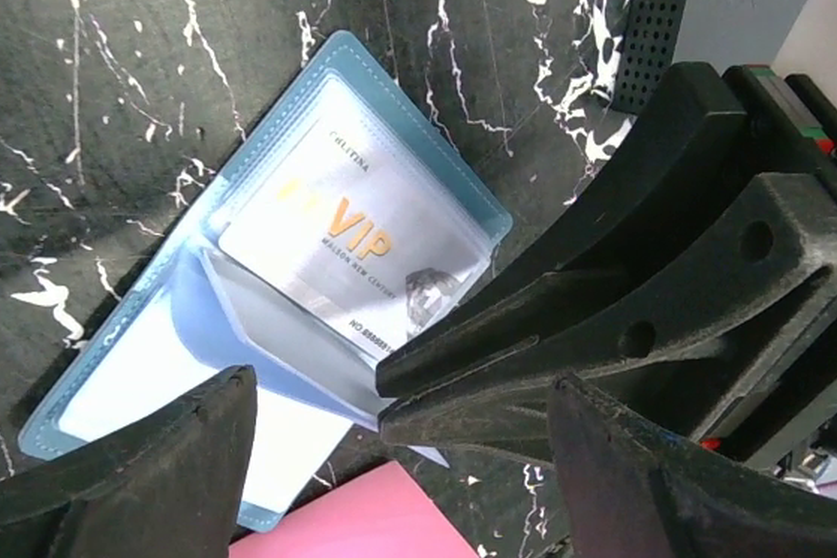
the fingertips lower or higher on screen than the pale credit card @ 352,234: Lower.
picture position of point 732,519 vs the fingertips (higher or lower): Lower.
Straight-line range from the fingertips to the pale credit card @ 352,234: 77 millimeters.
